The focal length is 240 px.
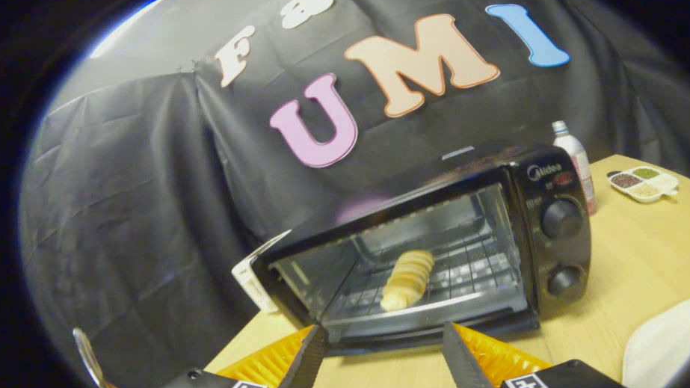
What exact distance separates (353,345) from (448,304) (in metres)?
0.136

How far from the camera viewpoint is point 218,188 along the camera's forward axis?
0.934 meters

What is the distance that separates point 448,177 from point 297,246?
0.159m

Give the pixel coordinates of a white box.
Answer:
(248, 278)

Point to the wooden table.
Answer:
(638, 268)

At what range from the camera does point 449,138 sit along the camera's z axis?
0.622 metres

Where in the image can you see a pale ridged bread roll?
(408, 279)

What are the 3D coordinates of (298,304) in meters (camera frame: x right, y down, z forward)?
(-0.059, 0.144, 0.256)

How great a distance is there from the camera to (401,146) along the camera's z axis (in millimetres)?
686

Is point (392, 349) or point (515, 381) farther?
point (392, 349)

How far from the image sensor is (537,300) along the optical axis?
16.2cm

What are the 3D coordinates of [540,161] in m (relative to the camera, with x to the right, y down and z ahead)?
(0.141, -0.035, 0.138)

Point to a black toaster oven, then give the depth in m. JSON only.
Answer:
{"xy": [556, 200], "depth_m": 0.136}

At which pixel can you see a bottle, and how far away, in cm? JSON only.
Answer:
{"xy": [573, 149], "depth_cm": 27.5}

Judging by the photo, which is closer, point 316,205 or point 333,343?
point 333,343

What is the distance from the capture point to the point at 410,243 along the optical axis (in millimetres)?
419

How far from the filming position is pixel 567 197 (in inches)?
5.20

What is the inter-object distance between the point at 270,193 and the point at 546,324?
3.093ft

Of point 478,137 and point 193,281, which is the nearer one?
point 478,137

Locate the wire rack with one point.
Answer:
(475,272)

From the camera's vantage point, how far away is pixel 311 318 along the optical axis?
0.260 meters

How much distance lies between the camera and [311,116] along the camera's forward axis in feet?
2.561

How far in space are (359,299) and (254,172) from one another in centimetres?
77.3
